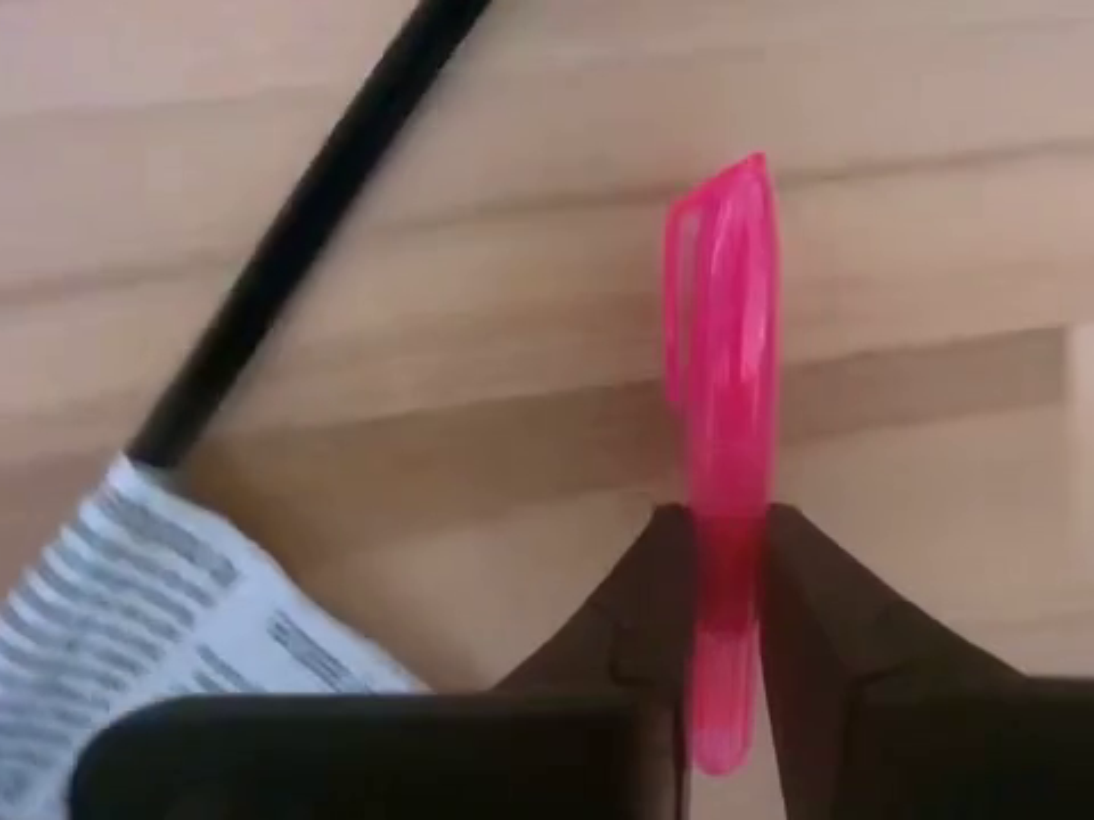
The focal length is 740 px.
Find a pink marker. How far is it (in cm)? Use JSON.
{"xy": [719, 219], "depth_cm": 10.4}
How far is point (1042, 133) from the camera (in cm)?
11.7
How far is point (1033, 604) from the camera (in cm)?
13.1
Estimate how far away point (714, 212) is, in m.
0.10
